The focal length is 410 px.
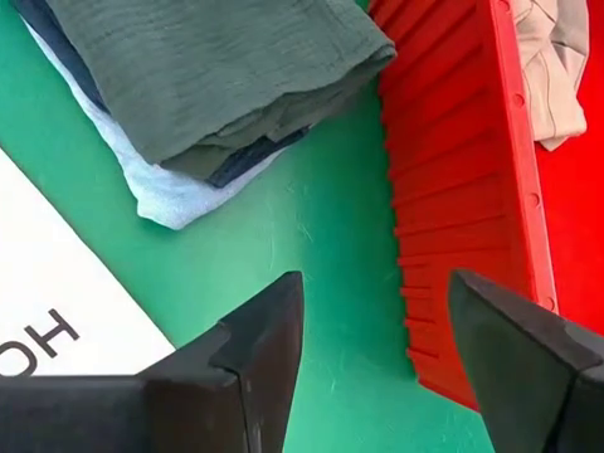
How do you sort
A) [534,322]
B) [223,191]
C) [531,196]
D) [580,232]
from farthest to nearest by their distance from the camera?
[580,232] > [223,191] > [531,196] > [534,322]

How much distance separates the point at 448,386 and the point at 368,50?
298mm

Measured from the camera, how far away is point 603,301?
19.79 inches

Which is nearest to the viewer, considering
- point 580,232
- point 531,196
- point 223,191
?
point 531,196

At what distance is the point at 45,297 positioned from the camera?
1.061 feet

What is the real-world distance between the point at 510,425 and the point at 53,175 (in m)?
0.363

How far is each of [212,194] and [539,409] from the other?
0.951ft

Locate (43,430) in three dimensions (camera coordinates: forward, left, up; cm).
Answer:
(3.7, 2.2, -1.8)

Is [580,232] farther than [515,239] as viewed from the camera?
Yes

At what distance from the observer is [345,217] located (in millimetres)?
421

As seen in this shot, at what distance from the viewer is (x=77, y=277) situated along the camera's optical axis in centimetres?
33.2

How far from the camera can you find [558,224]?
1.630 ft

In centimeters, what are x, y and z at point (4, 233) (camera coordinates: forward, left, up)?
(32.0, 22.2, -0.5)

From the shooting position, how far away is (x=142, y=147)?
0.270 m

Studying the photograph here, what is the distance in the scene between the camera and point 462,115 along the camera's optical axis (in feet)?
1.011

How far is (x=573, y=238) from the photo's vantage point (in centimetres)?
50.1

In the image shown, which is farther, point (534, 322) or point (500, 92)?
point (500, 92)

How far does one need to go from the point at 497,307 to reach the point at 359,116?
1.280 ft

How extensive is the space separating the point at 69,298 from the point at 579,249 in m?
0.570

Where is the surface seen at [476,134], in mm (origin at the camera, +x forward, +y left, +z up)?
(290, -129, 68)

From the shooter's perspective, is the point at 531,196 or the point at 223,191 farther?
the point at 223,191

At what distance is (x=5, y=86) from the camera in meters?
0.334

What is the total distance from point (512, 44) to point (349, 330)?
0.936 ft
